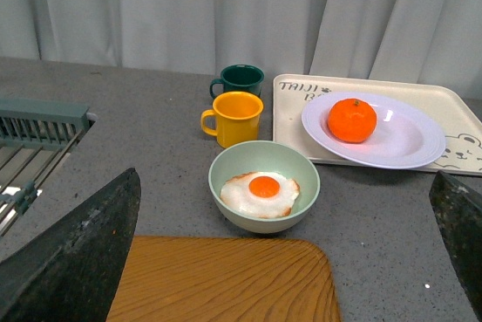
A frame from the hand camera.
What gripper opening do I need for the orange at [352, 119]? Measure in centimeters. 7.4 cm
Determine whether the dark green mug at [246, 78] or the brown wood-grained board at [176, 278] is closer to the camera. the brown wood-grained board
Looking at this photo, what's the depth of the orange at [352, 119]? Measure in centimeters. 53.9 cm
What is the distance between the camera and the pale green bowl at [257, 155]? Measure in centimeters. 47.7 cm
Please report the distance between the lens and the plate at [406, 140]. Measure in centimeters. 58.8 cm
